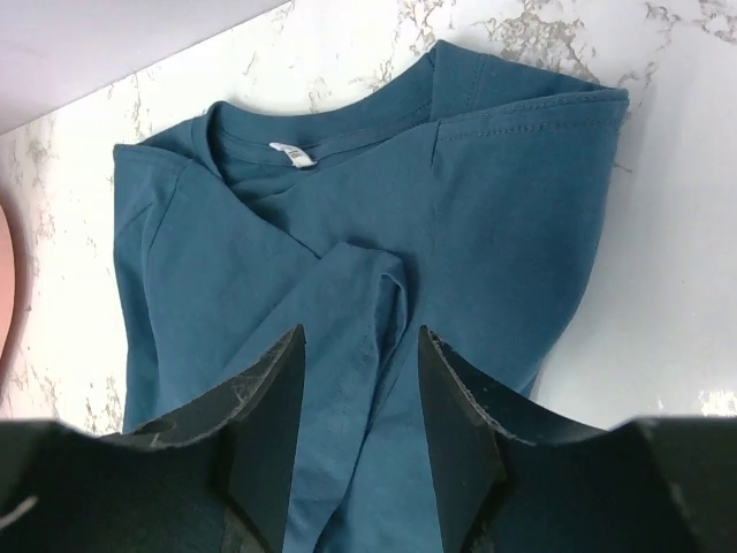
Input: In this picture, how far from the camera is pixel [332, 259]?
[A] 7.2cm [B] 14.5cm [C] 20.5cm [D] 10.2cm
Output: C
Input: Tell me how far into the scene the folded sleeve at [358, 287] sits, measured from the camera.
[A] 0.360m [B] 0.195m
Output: B
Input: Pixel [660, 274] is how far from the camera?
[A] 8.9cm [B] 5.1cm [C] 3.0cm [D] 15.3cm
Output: D
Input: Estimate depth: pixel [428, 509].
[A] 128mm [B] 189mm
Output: B
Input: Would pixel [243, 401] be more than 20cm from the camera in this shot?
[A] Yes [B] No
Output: B
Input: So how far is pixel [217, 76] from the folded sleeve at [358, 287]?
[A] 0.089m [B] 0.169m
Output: B
